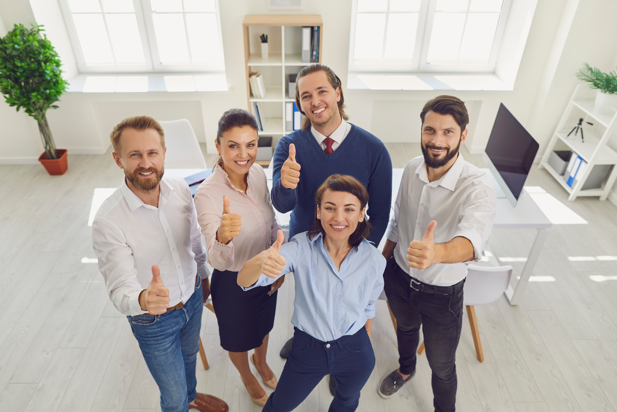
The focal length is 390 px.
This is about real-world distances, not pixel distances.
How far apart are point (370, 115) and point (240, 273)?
11.9 feet

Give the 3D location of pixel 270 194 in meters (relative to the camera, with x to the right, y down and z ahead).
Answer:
(-0.18, -0.06, 1.90)

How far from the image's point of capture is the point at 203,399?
2.24 metres

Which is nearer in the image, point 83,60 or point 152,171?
point 152,171

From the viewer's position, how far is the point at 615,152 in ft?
13.1

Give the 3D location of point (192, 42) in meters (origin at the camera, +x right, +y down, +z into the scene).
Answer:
(-1.40, -1.96, 4.71)

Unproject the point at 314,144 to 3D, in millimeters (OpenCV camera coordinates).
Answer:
(27, -297, 1884)

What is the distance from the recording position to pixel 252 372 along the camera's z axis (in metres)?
2.46

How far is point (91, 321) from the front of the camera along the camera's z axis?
9.15 ft

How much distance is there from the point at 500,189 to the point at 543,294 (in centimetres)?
90

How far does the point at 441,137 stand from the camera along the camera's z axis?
172 centimetres

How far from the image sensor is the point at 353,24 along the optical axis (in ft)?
14.6

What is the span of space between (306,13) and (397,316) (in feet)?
11.1

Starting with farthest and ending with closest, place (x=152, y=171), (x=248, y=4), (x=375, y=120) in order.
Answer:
(x=375, y=120) > (x=248, y=4) > (x=152, y=171)

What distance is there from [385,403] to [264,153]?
3.07 m

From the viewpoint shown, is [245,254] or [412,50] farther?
[412,50]

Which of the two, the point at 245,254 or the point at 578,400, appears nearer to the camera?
the point at 245,254

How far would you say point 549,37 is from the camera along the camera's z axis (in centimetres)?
425

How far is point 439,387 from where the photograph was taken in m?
2.04

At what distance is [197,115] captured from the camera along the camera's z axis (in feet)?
16.5

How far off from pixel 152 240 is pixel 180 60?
12.7 feet

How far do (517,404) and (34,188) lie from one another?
4.78 meters

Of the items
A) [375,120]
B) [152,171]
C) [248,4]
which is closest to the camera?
[152,171]
